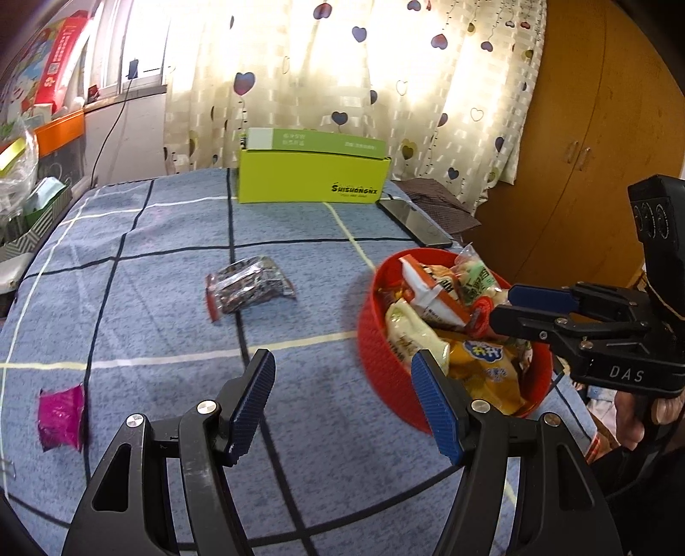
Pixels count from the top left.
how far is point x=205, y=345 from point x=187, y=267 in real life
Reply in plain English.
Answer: Straight-line distance, point x=187, y=267 to point x=205, y=345: 0.114 m.
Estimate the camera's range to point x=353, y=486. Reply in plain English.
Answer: Point x=353, y=486 appears at a camera distance of 0.149 m.
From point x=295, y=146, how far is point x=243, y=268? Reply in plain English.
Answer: From point x=295, y=146 to point x=243, y=268 it is 0.231 m.
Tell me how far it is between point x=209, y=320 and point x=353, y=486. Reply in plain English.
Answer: From point x=209, y=320 to point x=353, y=486 it is 0.191 m.
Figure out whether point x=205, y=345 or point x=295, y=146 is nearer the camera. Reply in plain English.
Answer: For point x=295, y=146 versus point x=205, y=345, closer to the camera is point x=205, y=345.
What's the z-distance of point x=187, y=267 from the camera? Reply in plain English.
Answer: The estimated depth of point x=187, y=267 from the camera is 0.271 m.
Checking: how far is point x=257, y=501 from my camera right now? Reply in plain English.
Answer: Point x=257, y=501 sits 0.127 m from the camera.
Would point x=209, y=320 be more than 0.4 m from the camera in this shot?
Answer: nope
